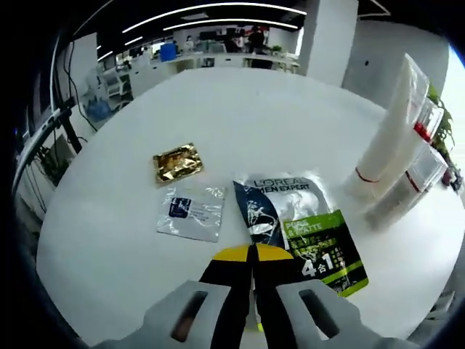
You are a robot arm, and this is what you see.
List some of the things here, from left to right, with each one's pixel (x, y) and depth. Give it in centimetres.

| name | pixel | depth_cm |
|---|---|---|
| gold foil sachet | [182, 161] | 19.1 |
| silver and blue packet | [189, 209] | 14.8 |
| green potted plant | [276, 49] | 368.0 |
| silver and blue packet | [296, 214] | 15.2 |
| green and black packet | [322, 246] | 12.7 |

